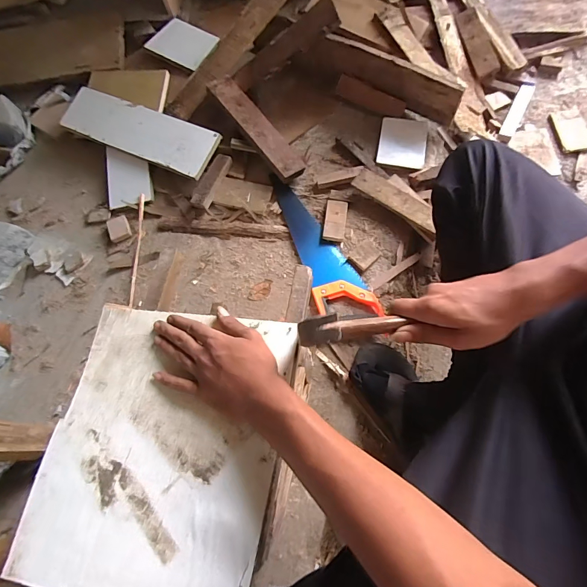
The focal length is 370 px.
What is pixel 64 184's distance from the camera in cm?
92.1

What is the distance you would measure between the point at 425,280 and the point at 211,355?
0.533m

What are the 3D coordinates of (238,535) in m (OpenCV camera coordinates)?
(-0.055, 0.243, 0.372)

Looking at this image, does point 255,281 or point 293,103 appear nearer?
point 255,281

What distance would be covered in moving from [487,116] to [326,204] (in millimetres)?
443

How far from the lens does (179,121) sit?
2.829 feet

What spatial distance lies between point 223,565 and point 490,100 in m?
1.072

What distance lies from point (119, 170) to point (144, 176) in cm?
6.4

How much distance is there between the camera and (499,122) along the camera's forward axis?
874mm

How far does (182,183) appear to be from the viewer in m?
0.856

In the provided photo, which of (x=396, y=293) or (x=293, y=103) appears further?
(x=293, y=103)

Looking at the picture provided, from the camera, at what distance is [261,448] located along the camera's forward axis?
1.308 ft

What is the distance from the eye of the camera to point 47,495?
1.332 ft

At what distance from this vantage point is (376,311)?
0.720 meters

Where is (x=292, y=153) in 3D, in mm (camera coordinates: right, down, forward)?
(-2, -317, 839)

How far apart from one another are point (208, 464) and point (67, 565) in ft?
0.548

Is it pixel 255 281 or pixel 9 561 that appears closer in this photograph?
pixel 9 561

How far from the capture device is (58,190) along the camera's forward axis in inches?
36.03

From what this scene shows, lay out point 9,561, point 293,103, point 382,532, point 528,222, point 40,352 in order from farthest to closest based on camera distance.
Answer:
point 293,103 → point 40,352 → point 528,222 → point 9,561 → point 382,532

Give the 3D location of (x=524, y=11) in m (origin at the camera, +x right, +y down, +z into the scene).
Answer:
(0.593, -0.725, 0.953)

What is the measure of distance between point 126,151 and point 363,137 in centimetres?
55.6

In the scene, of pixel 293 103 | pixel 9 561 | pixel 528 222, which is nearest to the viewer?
pixel 9 561

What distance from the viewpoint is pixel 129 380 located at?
45.0 cm
